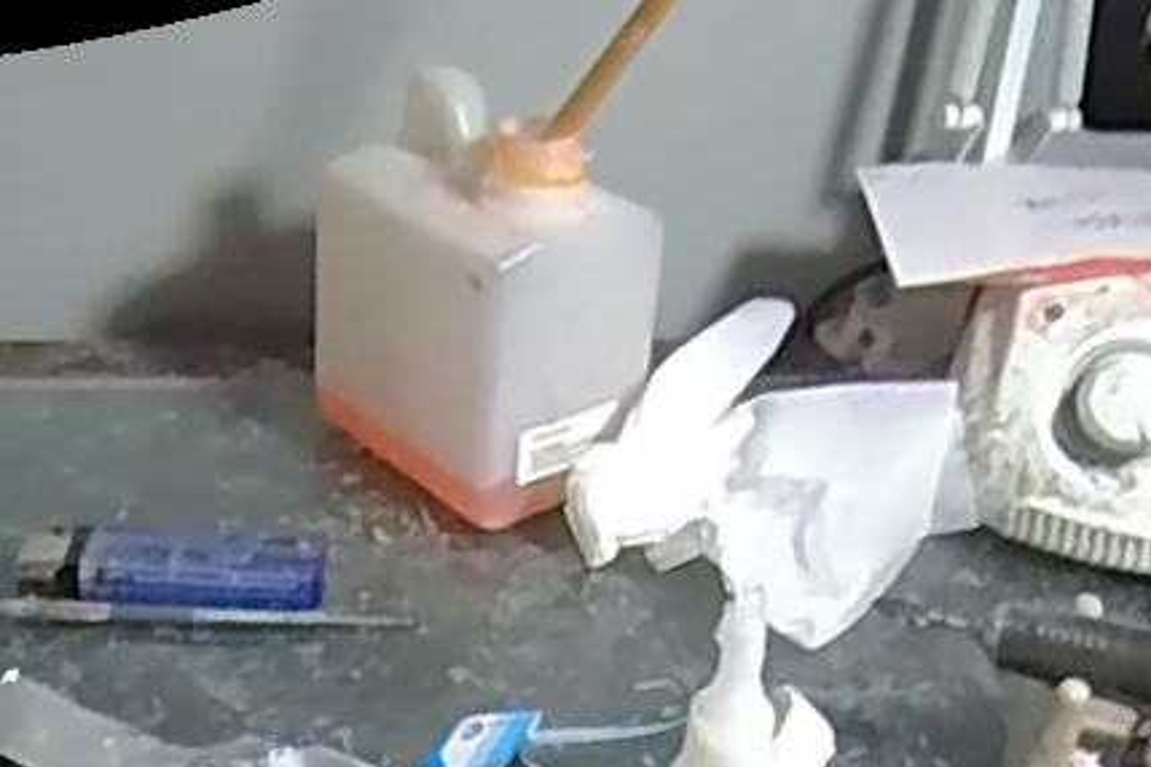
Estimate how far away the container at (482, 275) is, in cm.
51.6
